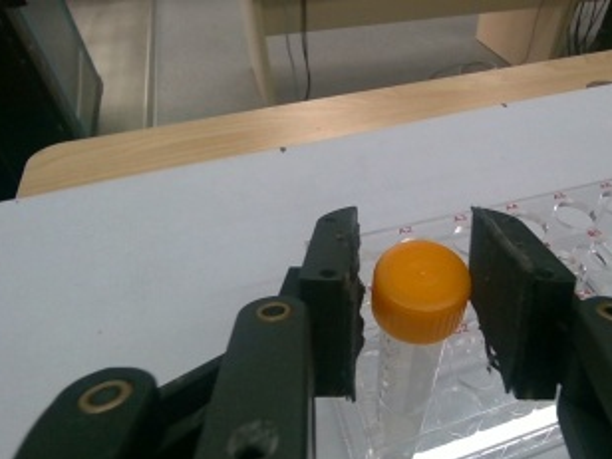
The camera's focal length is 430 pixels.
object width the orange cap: 0.018 metres
